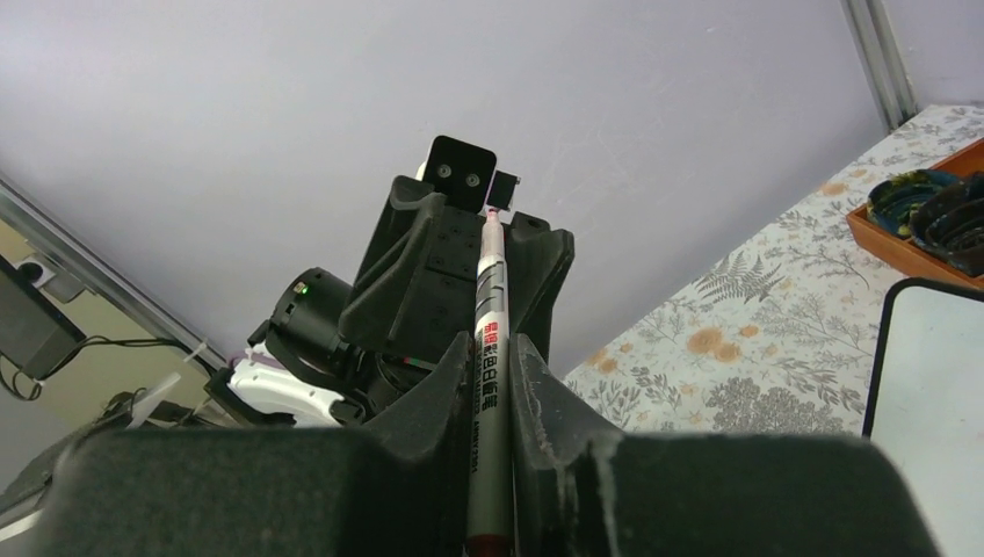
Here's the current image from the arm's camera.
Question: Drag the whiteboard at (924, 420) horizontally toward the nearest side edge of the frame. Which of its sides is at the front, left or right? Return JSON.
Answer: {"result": "right"}

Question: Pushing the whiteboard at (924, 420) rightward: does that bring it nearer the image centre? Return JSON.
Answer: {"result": "no"}

